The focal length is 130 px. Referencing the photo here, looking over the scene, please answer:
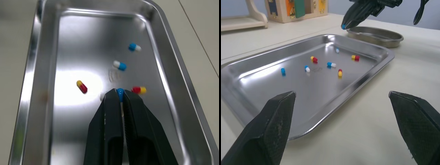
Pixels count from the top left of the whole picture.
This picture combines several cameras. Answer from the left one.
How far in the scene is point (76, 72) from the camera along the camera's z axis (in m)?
0.184

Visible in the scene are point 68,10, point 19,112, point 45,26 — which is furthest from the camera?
point 68,10

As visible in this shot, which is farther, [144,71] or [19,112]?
[144,71]

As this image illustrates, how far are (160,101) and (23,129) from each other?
17.0 centimetres

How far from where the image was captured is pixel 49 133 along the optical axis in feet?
0.473

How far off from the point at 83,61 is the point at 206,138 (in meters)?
0.186

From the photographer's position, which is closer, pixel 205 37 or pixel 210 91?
pixel 210 91

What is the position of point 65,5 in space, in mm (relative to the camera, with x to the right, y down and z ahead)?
(-72, -133, 224)

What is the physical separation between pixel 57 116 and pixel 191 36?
0.929ft

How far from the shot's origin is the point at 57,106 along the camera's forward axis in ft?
0.527

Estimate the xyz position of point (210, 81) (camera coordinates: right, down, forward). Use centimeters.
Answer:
(17.2, -0.5, 22.1)

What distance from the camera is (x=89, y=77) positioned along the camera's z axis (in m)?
0.185

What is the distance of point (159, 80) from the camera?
20.5 centimetres

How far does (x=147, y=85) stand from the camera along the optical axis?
198 mm

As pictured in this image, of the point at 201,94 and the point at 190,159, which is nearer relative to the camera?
the point at 190,159

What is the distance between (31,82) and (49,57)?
0.047 m

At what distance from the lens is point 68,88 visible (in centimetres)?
17.3

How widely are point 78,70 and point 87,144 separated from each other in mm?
138

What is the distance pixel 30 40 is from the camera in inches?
6.48

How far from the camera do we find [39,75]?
15.4 cm

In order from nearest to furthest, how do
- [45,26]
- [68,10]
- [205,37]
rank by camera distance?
[45,26]
[68,10]
[205,37]

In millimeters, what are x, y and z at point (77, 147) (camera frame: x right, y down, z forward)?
(-34, 70, 148)
